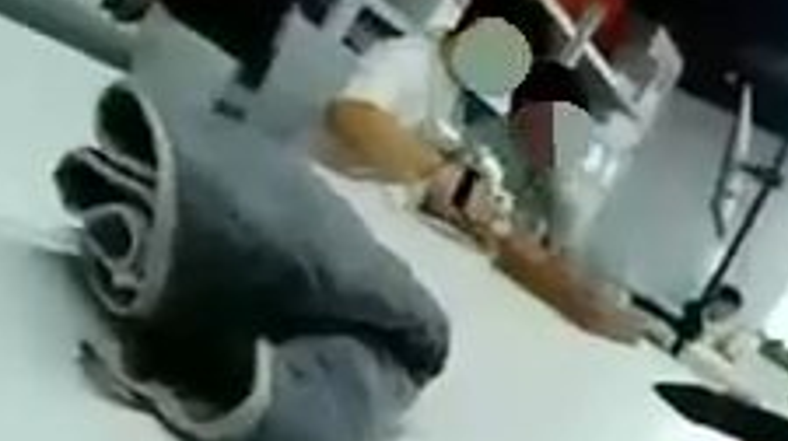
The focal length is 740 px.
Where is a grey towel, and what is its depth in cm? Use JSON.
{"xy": [274, 337], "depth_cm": 28.6}
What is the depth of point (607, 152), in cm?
495.9
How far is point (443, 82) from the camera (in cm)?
165.5
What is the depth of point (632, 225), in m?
5.97
